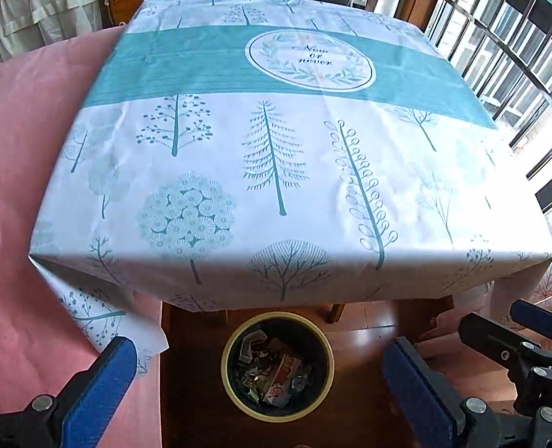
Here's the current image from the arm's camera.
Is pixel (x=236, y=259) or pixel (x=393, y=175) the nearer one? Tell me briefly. Closer: pixel (x=236, y=259)
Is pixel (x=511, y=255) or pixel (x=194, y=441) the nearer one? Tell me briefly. Looks like pixel (x=511, y=255).
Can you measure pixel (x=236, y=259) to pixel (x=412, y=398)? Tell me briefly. The distance is about 7.3 in.
